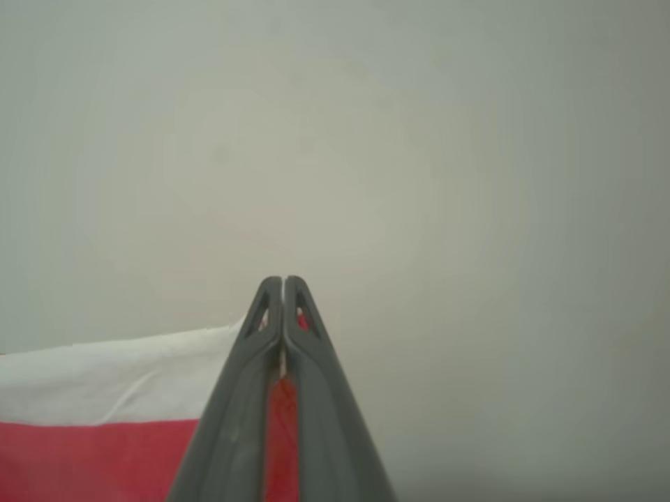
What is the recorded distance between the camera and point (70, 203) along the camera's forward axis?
1.279ft

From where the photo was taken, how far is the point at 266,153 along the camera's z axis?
350mm

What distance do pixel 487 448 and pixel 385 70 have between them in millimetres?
462

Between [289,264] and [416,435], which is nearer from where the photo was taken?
[289,264]

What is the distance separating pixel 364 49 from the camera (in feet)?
1.10

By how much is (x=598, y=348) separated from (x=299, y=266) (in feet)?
1.01

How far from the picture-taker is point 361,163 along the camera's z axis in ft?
1.11

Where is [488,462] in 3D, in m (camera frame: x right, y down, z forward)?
(0.195, 0.271, 0.455)

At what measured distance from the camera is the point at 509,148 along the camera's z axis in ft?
1.08

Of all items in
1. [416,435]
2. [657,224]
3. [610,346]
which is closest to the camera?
[657,224]

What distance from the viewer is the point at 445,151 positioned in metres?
0.33

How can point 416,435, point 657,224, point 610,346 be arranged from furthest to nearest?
point 416,435, point 610,346, point 657,224

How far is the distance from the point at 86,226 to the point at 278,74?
0.30 m

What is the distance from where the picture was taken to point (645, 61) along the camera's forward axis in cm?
32.1

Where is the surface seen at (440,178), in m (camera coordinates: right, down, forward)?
(0.097, -0.068, 0.331)

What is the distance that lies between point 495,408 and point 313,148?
0.37m

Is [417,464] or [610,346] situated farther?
[417,464]

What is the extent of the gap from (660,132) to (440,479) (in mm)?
461

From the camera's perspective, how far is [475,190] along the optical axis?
0.33 metres

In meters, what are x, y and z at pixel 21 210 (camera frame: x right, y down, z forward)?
(-0.415, -0.053, 0.401)

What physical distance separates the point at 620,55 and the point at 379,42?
0.705 ft

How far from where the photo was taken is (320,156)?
343 mm

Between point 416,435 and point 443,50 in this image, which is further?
point 416,435
